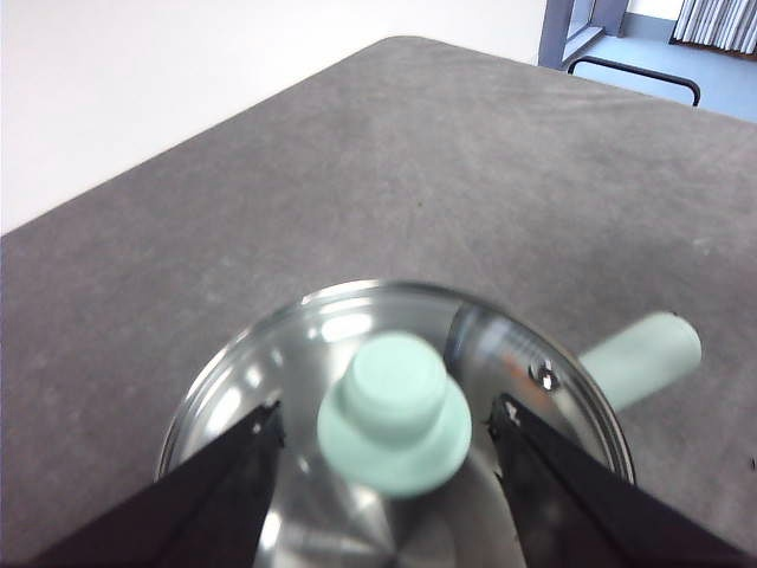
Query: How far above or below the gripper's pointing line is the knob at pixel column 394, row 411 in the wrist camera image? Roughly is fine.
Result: 17 mm down
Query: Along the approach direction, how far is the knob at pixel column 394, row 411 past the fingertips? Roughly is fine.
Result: 17 mm
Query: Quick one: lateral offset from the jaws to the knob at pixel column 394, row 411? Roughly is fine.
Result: 2 mm right
